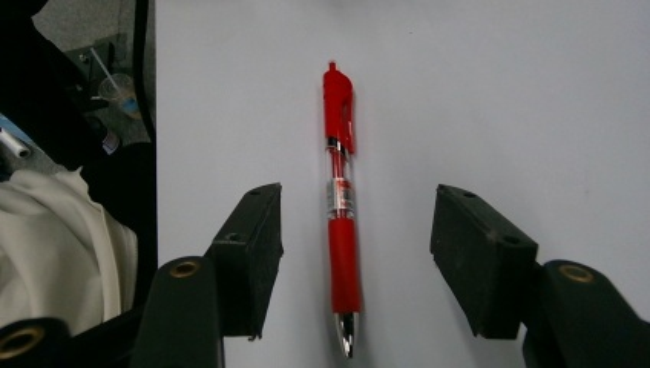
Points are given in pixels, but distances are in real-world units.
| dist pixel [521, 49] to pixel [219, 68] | 17.9 centimeters. |
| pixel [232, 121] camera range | 18.8 centimeters. |
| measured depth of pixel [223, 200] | 16.8 centimeters. |
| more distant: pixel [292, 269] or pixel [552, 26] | Pixel [552, 26]. |
